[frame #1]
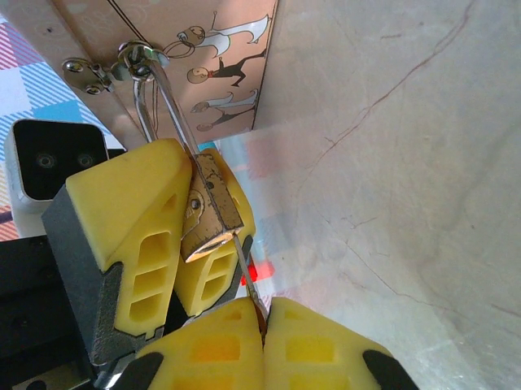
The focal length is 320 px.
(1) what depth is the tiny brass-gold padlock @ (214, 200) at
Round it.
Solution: roughly 0.09 m
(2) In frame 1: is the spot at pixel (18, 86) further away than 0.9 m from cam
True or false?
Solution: false
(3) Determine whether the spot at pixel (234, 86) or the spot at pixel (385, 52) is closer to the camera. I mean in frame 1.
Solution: the spot at pixel (385, 52)
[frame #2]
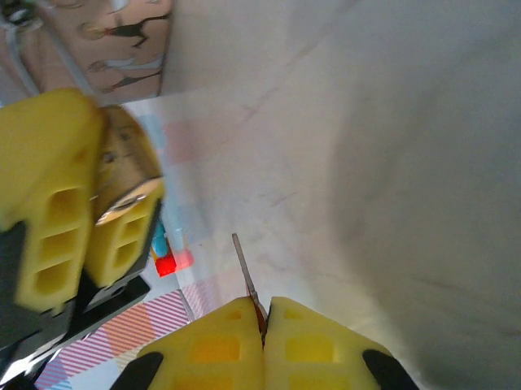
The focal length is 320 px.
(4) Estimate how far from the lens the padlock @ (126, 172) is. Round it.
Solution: roughly 0.09 m
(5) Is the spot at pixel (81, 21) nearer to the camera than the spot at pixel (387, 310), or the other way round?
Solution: the spot at pixel (387, 310)
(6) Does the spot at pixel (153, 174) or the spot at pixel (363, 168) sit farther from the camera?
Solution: the spot at pixel (153, 174)
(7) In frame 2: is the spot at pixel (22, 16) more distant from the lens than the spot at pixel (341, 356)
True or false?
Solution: true
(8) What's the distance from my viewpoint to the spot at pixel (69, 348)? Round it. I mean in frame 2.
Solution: roughly 0.61 m
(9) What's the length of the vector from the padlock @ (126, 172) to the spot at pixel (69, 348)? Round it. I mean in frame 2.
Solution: roughly 0.68 m
